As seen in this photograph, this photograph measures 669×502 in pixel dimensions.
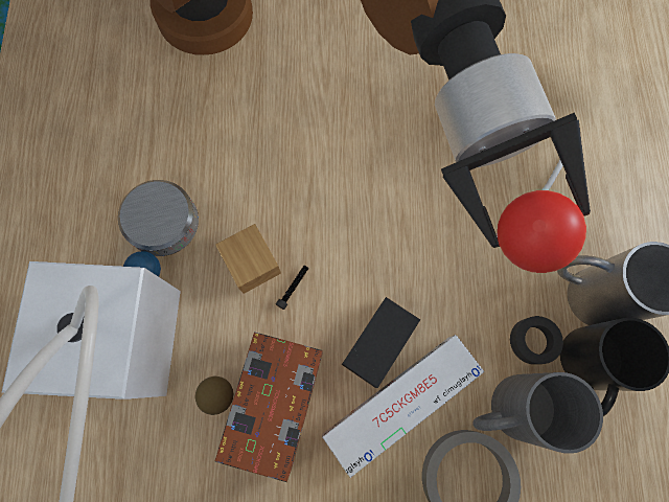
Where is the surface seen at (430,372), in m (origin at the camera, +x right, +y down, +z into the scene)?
(0.101, 0.128, 0.535)

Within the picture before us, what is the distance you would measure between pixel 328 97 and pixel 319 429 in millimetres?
405

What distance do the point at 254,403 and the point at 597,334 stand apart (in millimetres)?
348

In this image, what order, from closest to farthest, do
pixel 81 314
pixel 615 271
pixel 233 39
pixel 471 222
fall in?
1. pixel 81 314
2. pixel 615 271
3. pixel 471 222
4. pixel 233 39

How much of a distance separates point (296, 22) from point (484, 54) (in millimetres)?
363

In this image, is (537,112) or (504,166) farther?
(504,166)

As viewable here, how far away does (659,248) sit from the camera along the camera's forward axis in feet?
1.640

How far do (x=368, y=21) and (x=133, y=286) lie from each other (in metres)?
0.469

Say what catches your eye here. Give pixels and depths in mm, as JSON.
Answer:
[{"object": "mug", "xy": [622, 354], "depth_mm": 570}, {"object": "block", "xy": [248, 258], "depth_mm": 557}, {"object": "can", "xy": [158, 218], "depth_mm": 572}]

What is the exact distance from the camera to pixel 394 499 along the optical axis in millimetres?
535

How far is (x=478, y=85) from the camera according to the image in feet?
1.244

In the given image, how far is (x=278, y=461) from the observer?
0.478m

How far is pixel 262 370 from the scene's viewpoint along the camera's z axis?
1.637ft

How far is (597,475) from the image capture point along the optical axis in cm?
54.5

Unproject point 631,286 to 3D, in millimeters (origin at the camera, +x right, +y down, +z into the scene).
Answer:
(340, 40, 579)

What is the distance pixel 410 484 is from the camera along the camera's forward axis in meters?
0.539

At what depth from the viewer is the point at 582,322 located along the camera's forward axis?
1.926ft

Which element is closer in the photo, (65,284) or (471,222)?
(65,284)
